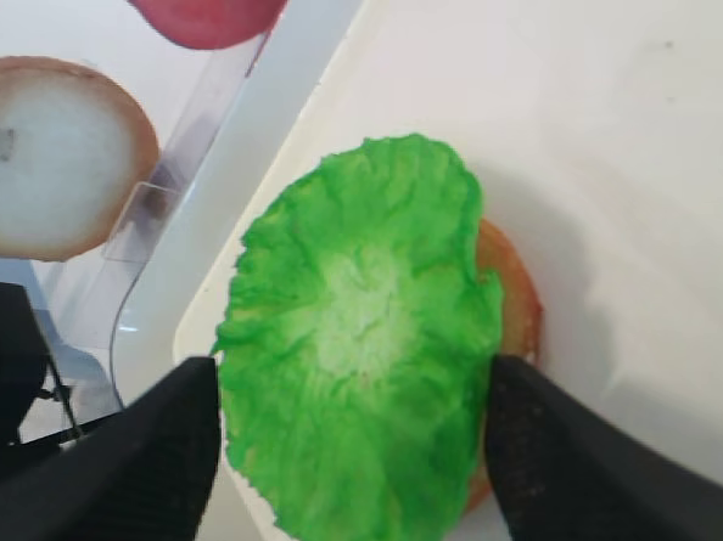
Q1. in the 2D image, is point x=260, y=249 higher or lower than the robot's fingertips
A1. higher

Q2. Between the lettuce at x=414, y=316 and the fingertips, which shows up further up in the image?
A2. the lettuce at x=414, y=316

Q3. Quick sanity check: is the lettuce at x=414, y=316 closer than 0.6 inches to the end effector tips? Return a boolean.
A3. false

